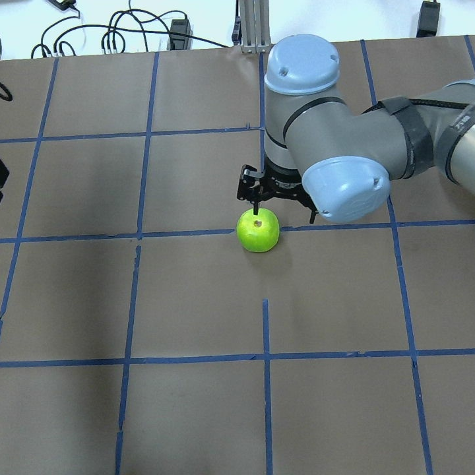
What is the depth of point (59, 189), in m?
0.947
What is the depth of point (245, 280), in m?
0.842
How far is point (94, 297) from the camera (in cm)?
84.8
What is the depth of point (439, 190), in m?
0.896
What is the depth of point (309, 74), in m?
0.458
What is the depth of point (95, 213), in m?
0.918
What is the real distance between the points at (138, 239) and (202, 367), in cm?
27.8
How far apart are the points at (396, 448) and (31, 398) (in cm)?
60.2
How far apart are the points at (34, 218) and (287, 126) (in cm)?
65.0
